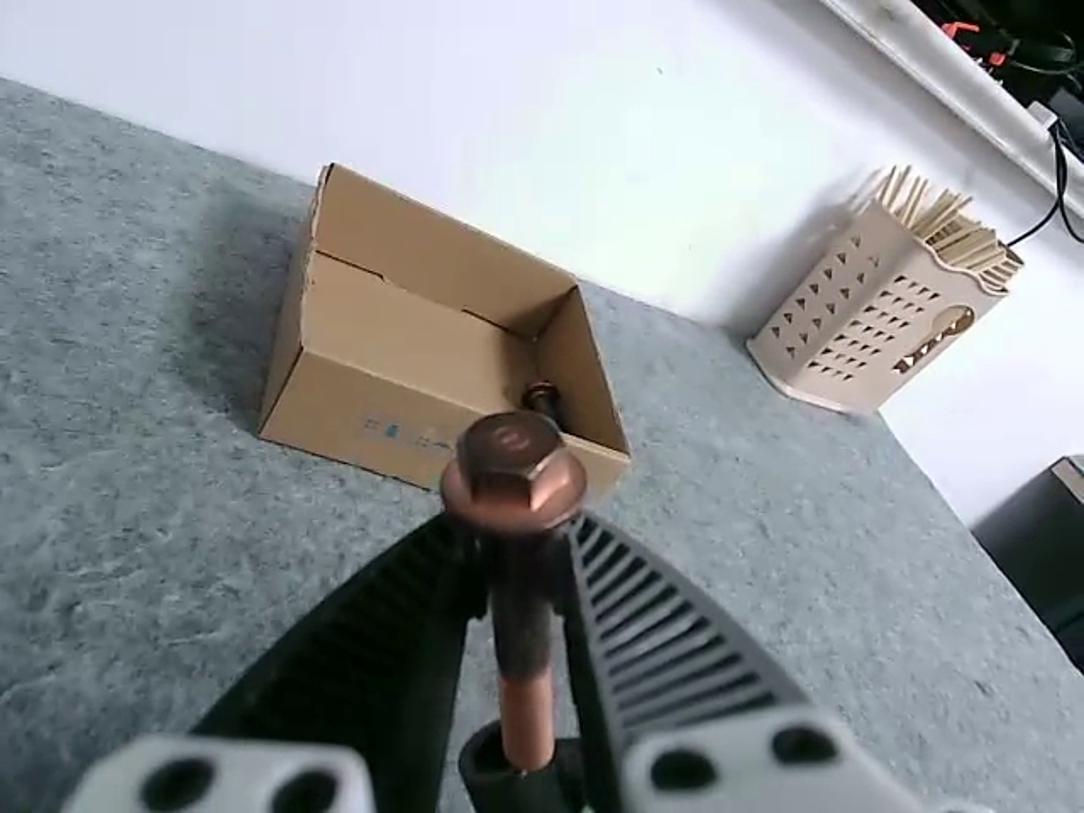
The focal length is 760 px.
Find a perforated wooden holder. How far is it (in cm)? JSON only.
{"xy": [878, 309], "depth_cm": 61.5}
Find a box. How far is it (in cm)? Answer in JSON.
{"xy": [419, 322], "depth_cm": 42.3}
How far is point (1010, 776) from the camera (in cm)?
42.1
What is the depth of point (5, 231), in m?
0.310
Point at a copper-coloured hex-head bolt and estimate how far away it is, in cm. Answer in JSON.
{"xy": [514, 481], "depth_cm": 11.0}
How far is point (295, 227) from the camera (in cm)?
43.1
